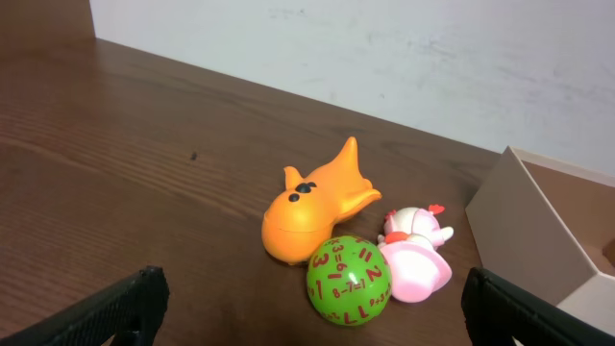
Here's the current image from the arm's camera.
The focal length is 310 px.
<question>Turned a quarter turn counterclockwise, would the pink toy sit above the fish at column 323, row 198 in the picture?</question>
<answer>yes</answer>
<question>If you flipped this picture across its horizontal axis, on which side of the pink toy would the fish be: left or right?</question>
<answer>left</answer>
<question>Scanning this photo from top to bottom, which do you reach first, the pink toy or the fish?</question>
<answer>the fish</answer>
